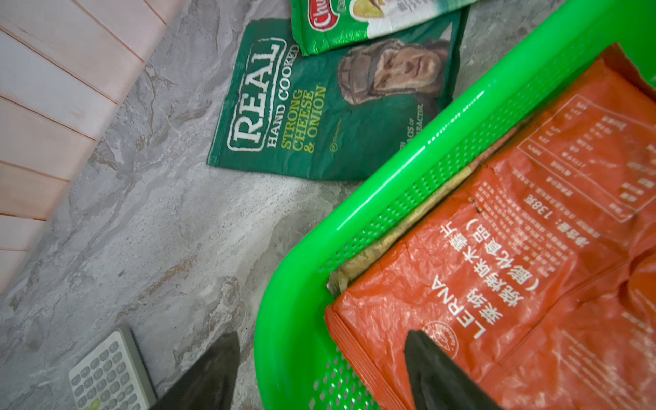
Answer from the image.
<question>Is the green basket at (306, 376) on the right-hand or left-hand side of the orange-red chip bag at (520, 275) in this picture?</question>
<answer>Left.</answer>
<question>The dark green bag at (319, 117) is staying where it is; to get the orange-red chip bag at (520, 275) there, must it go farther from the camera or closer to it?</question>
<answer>Farther.</answer>
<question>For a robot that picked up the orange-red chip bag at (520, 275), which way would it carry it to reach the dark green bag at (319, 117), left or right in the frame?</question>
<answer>Left.</answer>
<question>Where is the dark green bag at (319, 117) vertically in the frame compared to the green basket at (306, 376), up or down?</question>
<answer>Up.</answer>
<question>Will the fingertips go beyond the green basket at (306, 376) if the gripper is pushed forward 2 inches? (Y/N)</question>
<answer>Y.</answer>
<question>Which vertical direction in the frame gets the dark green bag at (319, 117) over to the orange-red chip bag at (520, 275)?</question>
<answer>Down.</answer>
